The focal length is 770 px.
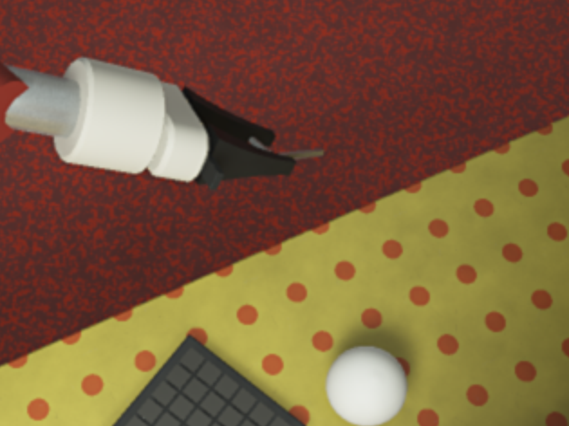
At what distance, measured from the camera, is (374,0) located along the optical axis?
1795mm

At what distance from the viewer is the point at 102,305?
1.433 meters

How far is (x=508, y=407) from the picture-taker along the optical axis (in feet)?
2.269

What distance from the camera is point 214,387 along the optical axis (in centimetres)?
64.9
